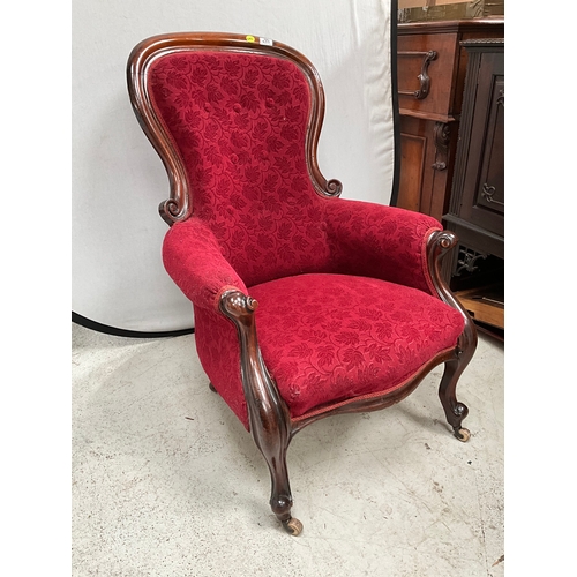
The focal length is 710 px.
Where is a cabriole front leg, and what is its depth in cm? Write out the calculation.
Location: (262, 406)
Edge pixels: (237, 291), (294, 533)
Size in pixels = √((294 − 237)² + (533 − 291)²) = 249 px
Physical size ≈ 52.4 cm
Distance from the camera = focal length × physical size / size in pixels = 710 × 52.4 / 249 = 149.4 cm
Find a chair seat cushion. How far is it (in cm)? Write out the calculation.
Location: (346, 336)
Edge pixels: (259, 341), (462, 329)
Size in pixels = √((462 − 259)² + (341 − 329)²) = 203 px
Physical size ≈ 45.7 cm
Distance from the camera = focal length × physical size / size in pixels = 710 × 45.7 / 203 = 159.8 cm
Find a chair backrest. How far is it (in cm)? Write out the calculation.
Location: (239, 145)
Edge pixels: (181, 35), (301, 270)
Size in pixels = √((301 − 181)² + (270 − 35)²) = 264 px
Physical size ≈ 68.3 cm
Distance from the camera = focal length × physical size / size in pixels = 710 × 68.3 / 264 = 183.7 cm
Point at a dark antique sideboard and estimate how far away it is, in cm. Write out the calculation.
Location: (480, 186)
Edge pixels: (478, 320), (482, 40)
Size in pixels = √((482 − 478)² + (320 − 40)²) = 280 px
Physical size ≈ 83.9 cm
Distance from the camera = focal length × physical size / size in pixels = 710 × 83.9 / 280 = 212.7 cm
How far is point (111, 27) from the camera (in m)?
1.951
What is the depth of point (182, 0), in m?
2.005
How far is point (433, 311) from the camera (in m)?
1.668
